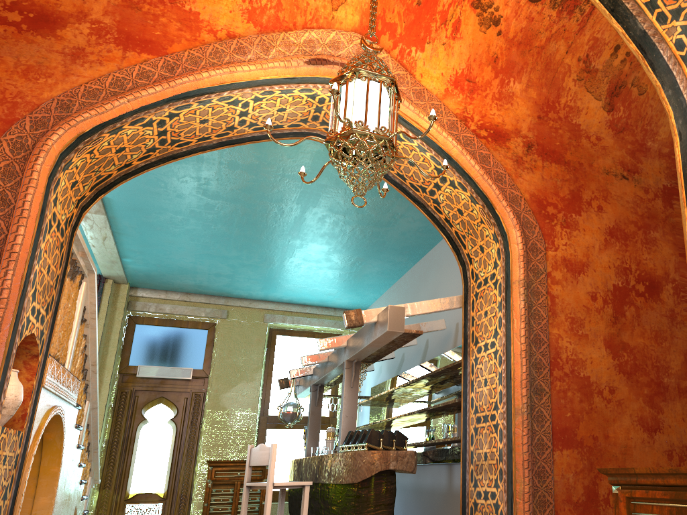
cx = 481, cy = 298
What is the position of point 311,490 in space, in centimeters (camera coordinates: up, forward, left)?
(-249, 740, 215)

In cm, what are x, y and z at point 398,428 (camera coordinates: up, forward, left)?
(-213, 935, 132)

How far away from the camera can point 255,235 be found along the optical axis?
8523mm

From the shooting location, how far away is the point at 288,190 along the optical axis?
7.16 metres

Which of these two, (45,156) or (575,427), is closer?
(45,156)

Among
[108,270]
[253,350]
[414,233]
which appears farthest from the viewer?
[253,350]

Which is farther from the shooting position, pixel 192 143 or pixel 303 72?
pixel 192 143

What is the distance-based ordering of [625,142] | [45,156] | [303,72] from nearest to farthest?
[45,156], [303,72], [625,142]

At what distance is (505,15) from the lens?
5.32 metres

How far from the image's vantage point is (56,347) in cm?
507

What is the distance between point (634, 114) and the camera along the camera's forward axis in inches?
246

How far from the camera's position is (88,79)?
4092 mm

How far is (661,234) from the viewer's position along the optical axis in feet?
20.6

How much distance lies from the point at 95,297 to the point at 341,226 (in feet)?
10.4

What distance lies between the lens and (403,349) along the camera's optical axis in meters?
9.81

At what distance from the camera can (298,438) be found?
37.7ft

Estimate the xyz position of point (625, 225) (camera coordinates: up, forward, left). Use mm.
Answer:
(773, 6066, -1519)

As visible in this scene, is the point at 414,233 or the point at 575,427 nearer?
the point at 575,427

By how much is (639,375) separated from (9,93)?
5.52m

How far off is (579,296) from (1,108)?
469 centimetres

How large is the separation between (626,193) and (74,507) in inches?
280

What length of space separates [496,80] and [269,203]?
3.62 m

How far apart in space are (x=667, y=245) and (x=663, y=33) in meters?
3.16
